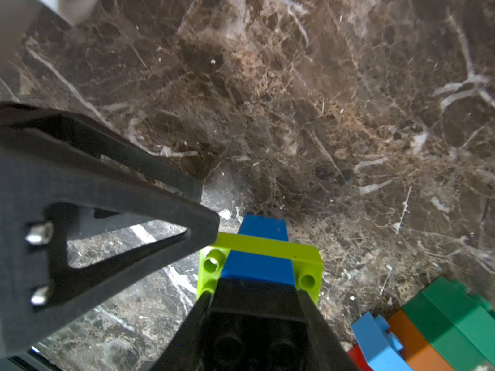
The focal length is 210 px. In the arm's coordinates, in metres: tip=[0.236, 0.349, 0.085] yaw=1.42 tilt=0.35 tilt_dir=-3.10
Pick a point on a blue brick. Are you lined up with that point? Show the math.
Blue brick: at (381, 347)
Spot straight below the gripper: (254, 303)
Gap right in the picture ≈ 0.084 m
Gap up in the picture ≈ -0.058 m
Picture right, in the arm's axes = (cos(yaw), sin(yaw)) = (cos(1.42), sin(1.42)) = (0.150, 0.989)
Picture up, in the arm's axes = (-sin(yaw), cos(yaw)) = (-0.989, 0.150)
Move = gap right × picture right + gap up × picture up = 0.084 × (0.150, 0.989) + (-0.058) × (-0.989, 0.150) = (0.070, 0.074) m
New position = tip + move = (0.236, 0.349) + (0.070, 0.074) = (0.306, 0.423) m
Length of the move = √(0.070² + 0.074²) = 0.102 m
Lined up (within 0.02 m)? 0.102 ≥ 0.02, so no
